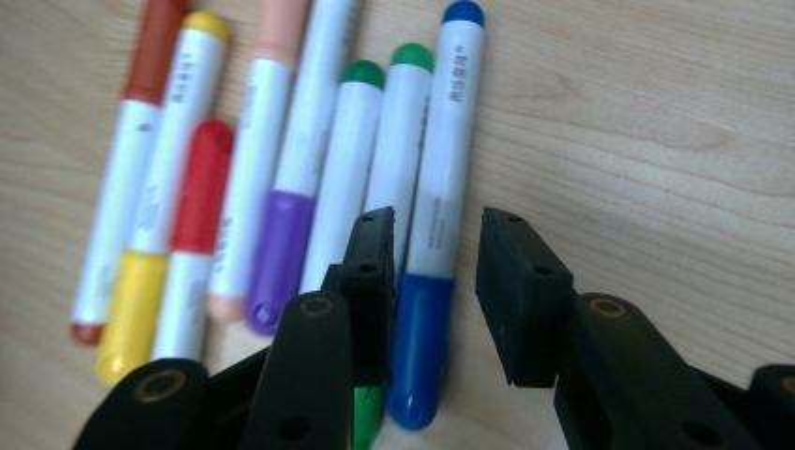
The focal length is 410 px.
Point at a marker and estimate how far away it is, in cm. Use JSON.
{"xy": [98, 285], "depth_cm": 14.3}
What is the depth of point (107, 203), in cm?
14.4
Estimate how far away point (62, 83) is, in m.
0.170
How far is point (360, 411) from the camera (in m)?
0.125
